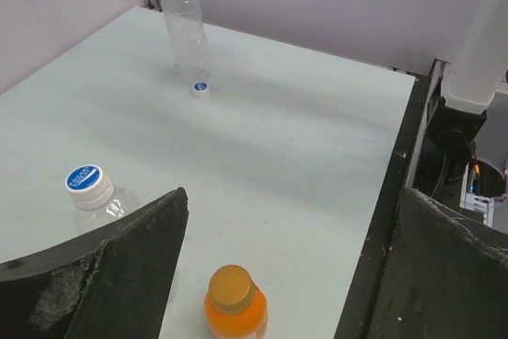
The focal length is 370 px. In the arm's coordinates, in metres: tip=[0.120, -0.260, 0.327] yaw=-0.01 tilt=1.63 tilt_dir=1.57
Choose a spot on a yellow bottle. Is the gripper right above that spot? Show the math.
Yellow bottle: at (235, 308)
Going straight down, the gripper lands: below the picture
Offset right in the picture ≈ -0.046 m
Offset up in the picture ≈ 0.031 m
Picture right, in the arm's axes = (cos(yaw), sin(yaw)) = (cos(-0.01), sin(-0.01)) = (1.000, -0.010)
Picture up, in the arm's axes = (-sin(yaw), cos(yaw)) = (0.010, 1.000)
Move = offset right × picture right + offset up × picture up = -0.046 × (1.000, -0.010) + 0.031 × (0.010, 1.000) = (-0.046, 0.031) m
Target = tip + move = (0.120, -0.260) + (-0.046, 0.031) = (0.074, -0.229) m
Distance to move = √((-0.046)² + 0.031²) = 0.055 m
Lined up (within 0.02 m)? 0.055 ≥ 0.02, so no
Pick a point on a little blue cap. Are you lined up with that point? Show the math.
Little blue cap: at (89, 185)
Going straight down, the gripper lands: below the picture
Offset right in the picture ≈ -0.158 m
Offset up in the picture ≈ 0.086 m
Picture right, in the arm's axes = (cos(yaw), sin(yaw)) = (cos(-0.01), sin(-0.01)) = (1.000, -0.010)
Picture up, in the arm's axes = (-sin(yaw), cos(yaw)) = (0.010, 1.000)
Move = offset right × picture right + offset up × picture up = -0.158 × (1.000, -0.010) + 0.086 × (0.010, 1.000) = (-0.157, 0.088) m
Target = tip + move = (0.120, -0.260) + (-0.157, 0.088) = (-0.037, -0.172) m
Distance to move = √((-0.157)² + 0.088²) = 0.180 m
Lined up (within 0.02 m)? 0.180 ≥ 0.02, so no
